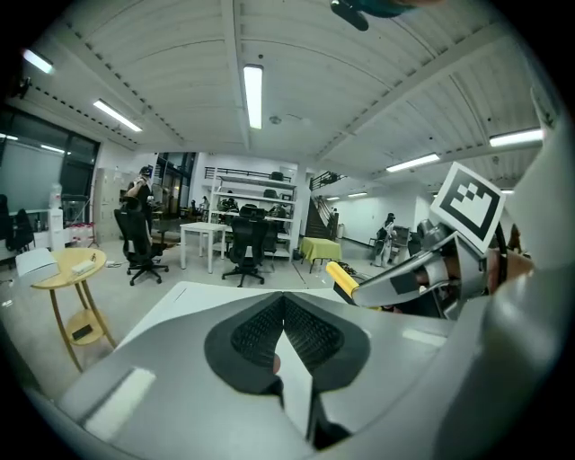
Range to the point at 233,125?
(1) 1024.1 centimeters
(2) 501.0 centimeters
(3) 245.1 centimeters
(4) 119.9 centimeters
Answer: (3) 245.1 centimeters
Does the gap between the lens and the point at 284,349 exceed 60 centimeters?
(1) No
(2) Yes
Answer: (1) No
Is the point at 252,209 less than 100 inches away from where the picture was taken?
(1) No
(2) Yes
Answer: (2) Yes
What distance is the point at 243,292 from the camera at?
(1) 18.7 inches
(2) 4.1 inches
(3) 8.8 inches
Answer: (1) 18.7 inches
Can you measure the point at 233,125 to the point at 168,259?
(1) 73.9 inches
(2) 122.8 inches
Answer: (2) 122.8 inches
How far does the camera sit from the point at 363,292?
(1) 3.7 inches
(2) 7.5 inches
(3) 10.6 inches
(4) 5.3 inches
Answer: (4) 5.3 inches
